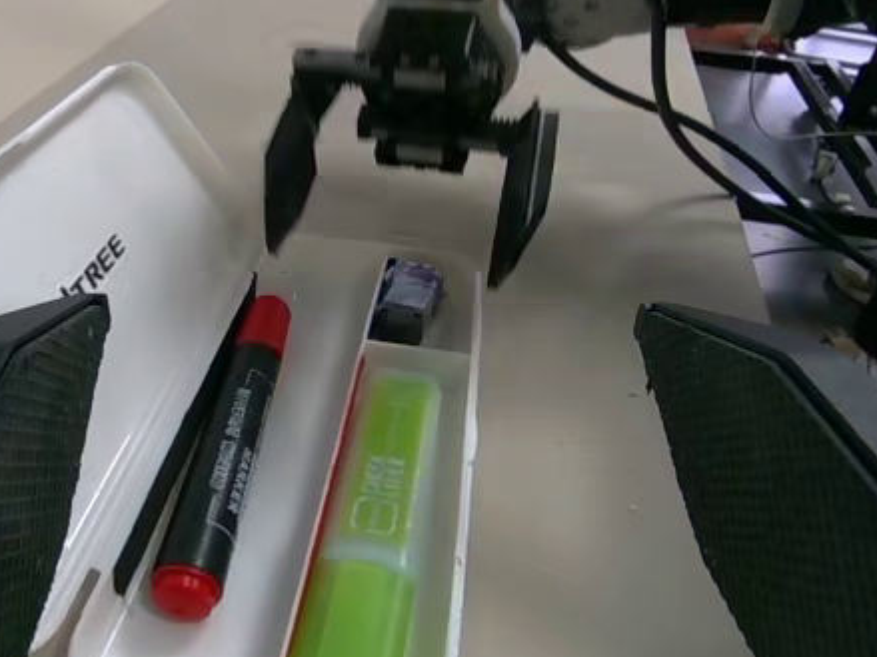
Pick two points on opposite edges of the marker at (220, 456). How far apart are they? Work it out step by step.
True size ≈ 1.7 cm
Opposite edges: (197, 450), (253, 465)
Size in the image = √((253 - 197)² + (465 - 450)²) = 58 px
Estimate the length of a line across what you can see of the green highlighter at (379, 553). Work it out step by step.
True size ≈ 2.6 cm
Opposite edges: (323, 543), (419, 561)
Size in the image = √((419 - 323)² + (561 - 543)²) = 98 px
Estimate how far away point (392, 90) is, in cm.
28.8
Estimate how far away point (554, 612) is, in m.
0.21
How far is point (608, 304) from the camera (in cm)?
31.1
